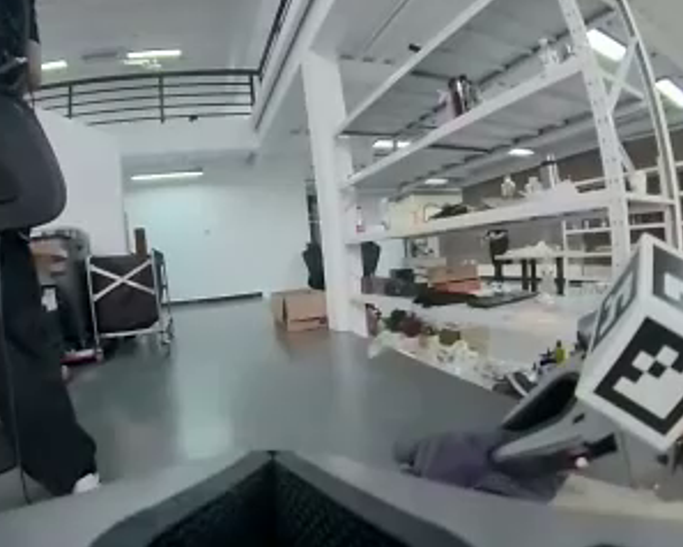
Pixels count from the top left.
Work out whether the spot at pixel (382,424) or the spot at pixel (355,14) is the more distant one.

spot at pixel (355,14)

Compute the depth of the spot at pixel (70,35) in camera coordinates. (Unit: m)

4.60

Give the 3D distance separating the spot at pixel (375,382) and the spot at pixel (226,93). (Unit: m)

4.92

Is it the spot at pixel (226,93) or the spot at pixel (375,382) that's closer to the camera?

spot at pixel (375,382)

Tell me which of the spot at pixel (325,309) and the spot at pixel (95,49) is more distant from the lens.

spot at pixel (95,49)

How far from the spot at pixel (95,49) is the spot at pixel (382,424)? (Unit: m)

8.31

